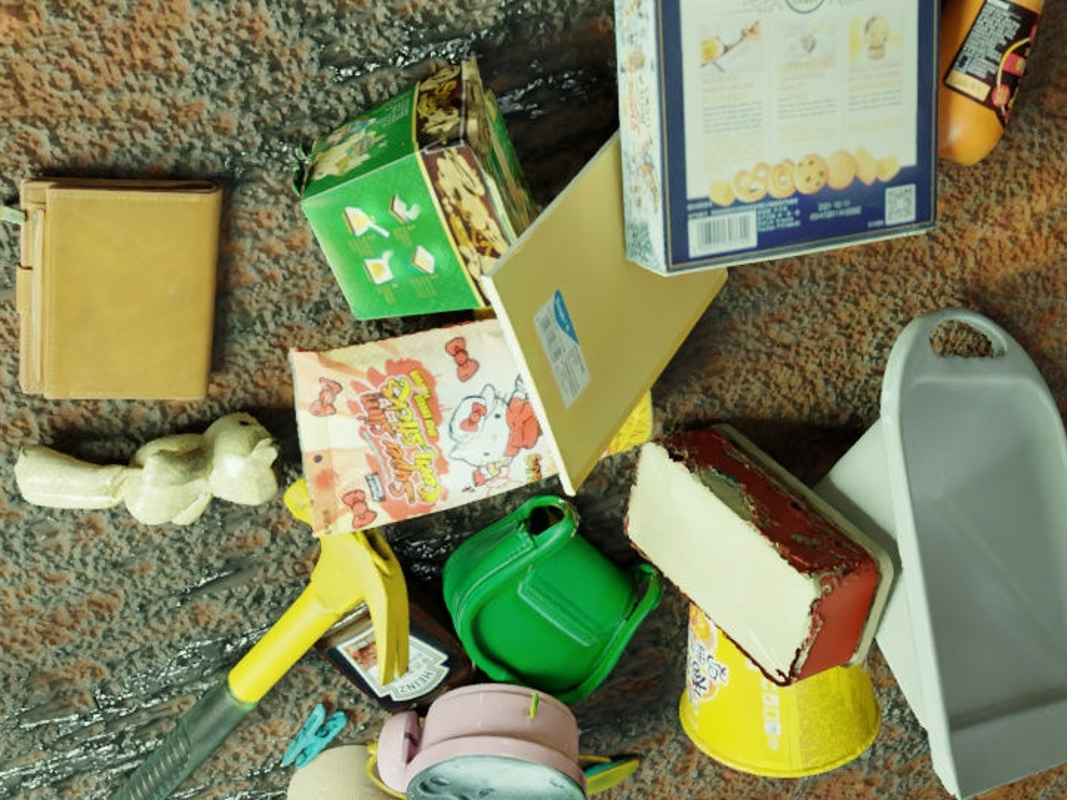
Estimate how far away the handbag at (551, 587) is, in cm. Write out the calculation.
Opposite edges: (466, 539), (619, 660)
Actual span ≈ 12.9 cm
Span in pixels = sqrt((619 - 466)^2 + (660 - 539)^2) = 195 px
Focal length ≈ 1360 px
Distance from the camera = focal length * actual span / span in pixels = 1360 * 12.9 / 195 = 90.0 cm
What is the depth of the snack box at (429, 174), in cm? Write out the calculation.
Opposite edges: (376, 105), (477, 309)
Actual span ≈ 12.4 cm
Span in pixels = sqrt((477 - 376)^2 + (309 - 105)^2) = 228 px
Distance from the camera = focal length * actual span / span in pixels = 1360 * 12.4 / 228 = 74.0 cm
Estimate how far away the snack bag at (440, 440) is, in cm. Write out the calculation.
Opposite edges: (302, 465), (549, 424)
Actual span ≈ 14.8 cm
Span in pixels = sqrt((549 - 302)^2 + (465 - 424)^2) = 250 px
Distance from the camera = focal length * actual span / span in pixels = 1360 * 14.8 / 250 = 80.5 cm
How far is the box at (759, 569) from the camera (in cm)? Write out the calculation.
Opposite edges: (644, 444), (863, 661)
Actual span ≈ 19.1 cm
Span in pixels = sqrt((863 - 644)^2 + (661 - 444)^2) = 308 px
Distance from the camera = focal length * actual span / span in pixels = 1360 * 19.1 / 308 = 84.3 cm
